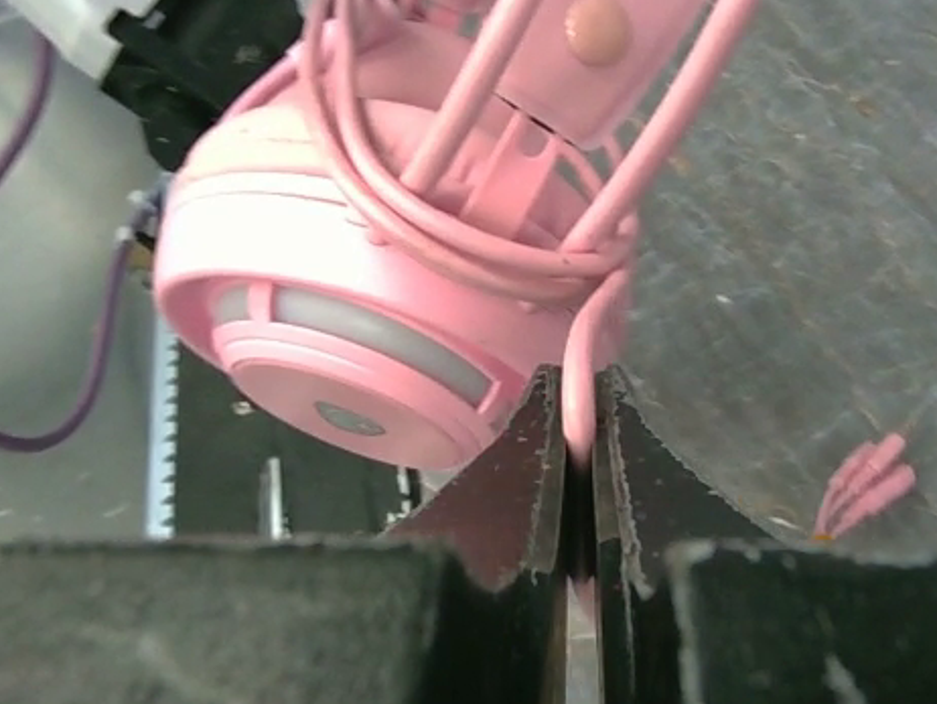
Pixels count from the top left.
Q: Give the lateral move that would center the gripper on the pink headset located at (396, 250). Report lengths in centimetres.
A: 3.5 centimetres left
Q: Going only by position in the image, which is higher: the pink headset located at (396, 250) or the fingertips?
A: the pink headset located at (396, 250)
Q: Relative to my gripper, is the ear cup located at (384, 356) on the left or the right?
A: left
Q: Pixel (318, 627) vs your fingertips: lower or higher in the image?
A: lower
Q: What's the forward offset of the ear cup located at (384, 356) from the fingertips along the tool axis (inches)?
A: ~0.6 inches
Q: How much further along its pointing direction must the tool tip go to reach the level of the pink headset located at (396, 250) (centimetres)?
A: ~2.5 centimetres
